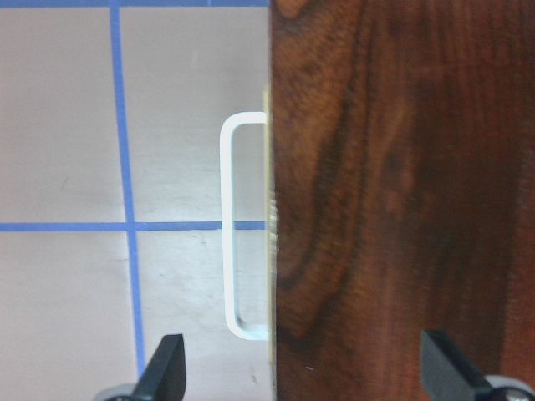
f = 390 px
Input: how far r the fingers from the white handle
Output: about 310 mm
